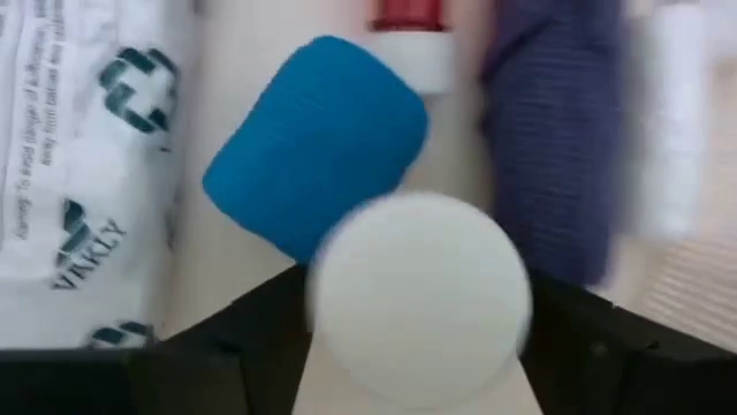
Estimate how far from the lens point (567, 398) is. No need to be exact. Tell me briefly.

0.07m, roughly.

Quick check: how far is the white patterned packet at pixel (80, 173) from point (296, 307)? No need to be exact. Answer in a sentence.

They're about 0.07m apart.

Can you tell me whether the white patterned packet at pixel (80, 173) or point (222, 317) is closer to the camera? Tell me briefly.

point (222, 317)

